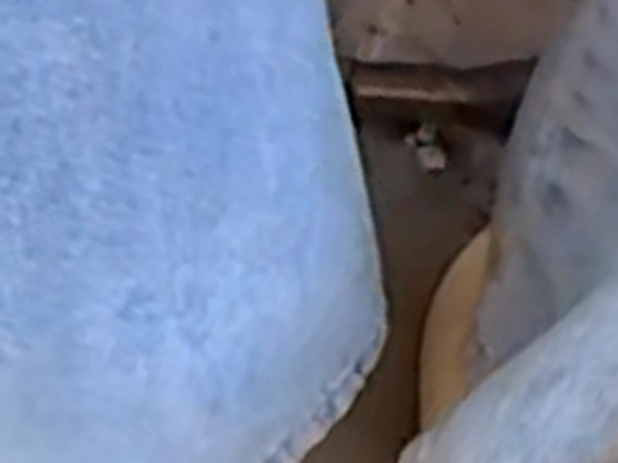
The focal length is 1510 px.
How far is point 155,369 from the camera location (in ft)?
1.004

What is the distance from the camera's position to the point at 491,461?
345mm

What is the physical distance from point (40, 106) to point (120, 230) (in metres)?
0.035

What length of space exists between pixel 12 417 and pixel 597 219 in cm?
15.5

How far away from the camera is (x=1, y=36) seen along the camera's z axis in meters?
0.243

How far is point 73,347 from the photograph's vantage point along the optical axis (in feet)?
0.961

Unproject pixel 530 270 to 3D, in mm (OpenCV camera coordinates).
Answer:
(57, 10, 403)

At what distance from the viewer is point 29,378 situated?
0.965 ft

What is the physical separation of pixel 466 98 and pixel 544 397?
236mm

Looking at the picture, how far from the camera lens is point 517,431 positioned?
0.334m

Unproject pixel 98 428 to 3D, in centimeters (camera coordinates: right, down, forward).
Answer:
(-4.4, 4.1, 31.1)

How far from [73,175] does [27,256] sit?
2.0 centimetres

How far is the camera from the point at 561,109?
379mm

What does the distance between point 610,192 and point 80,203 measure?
5.94 inches

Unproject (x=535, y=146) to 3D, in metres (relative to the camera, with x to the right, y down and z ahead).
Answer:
(0.056, -0.021, 0.391)

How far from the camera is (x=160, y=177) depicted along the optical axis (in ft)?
0.903

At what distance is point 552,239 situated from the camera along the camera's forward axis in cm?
39.4
